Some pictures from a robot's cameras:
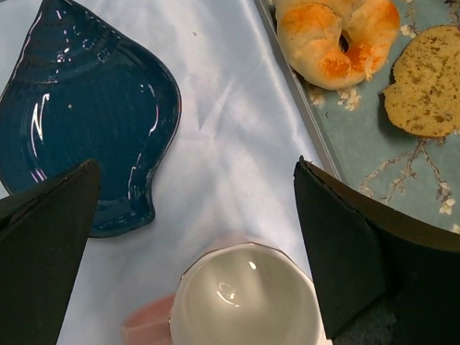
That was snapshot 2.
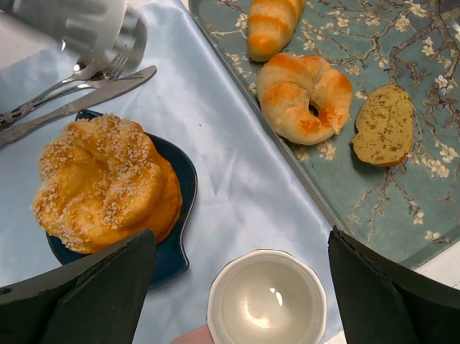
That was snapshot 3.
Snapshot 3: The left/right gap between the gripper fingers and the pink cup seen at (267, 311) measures 18mm right.
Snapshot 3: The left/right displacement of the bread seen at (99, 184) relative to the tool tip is 134mm left.
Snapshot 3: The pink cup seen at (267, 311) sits 315mm from the camera.
